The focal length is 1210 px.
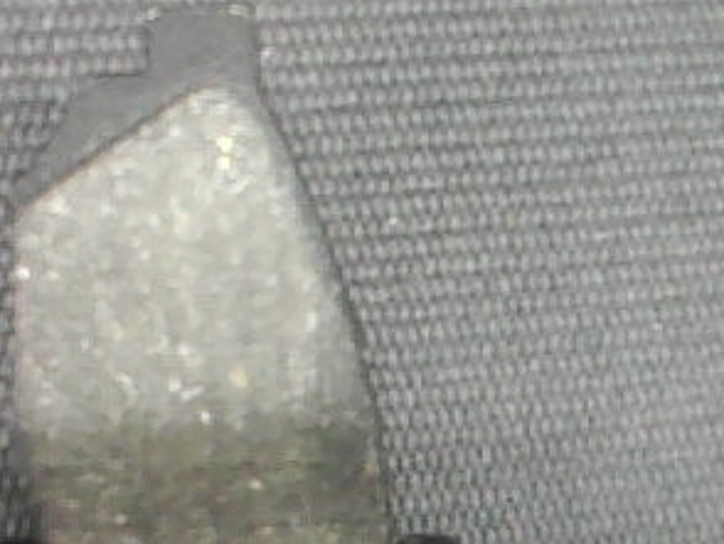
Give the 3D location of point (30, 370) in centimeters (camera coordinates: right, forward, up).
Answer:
(-3.1, 11.2, -0.9)

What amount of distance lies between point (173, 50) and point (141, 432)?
1.48 inches

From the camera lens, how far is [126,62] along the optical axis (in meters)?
0.138

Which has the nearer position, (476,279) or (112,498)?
(112,498)

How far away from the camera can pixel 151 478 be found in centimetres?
11.1

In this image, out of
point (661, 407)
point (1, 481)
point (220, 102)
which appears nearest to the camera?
point (220, 102)

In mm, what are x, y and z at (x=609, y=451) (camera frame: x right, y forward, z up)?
(31, 156, -23)

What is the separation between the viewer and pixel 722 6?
15.8 cm

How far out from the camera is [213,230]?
107 mm

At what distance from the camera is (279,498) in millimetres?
113

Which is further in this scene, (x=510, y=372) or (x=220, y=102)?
(x=510, y=372)

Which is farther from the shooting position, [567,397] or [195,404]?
[567,397]

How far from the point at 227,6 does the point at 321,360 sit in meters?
0.051

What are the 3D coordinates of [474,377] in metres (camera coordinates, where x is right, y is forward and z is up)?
(0.014, 0.151, -0.013)

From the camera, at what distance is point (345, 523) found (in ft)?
0.374

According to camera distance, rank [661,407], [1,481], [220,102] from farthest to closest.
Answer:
[661,407] > [1,481] > [220,102]

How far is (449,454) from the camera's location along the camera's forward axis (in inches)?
5.91

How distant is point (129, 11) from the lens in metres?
0.138

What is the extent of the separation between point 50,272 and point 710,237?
8.7 cm

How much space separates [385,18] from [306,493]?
6.1 cm

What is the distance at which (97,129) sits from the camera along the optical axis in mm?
111

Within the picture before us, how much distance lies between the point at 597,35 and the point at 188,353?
7.2 centimetres
